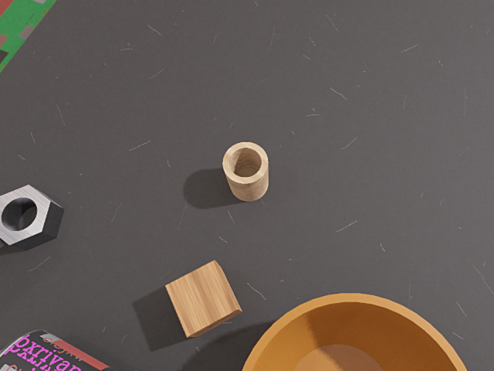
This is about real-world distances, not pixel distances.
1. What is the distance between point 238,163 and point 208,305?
10.5 centimetres
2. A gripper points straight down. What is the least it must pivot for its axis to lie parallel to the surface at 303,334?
34 deg
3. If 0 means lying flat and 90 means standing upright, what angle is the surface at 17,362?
27 deg
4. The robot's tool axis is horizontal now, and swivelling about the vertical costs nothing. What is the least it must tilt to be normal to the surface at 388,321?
13 deg
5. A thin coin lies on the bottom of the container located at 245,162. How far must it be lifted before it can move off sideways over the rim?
3.5 centimetres
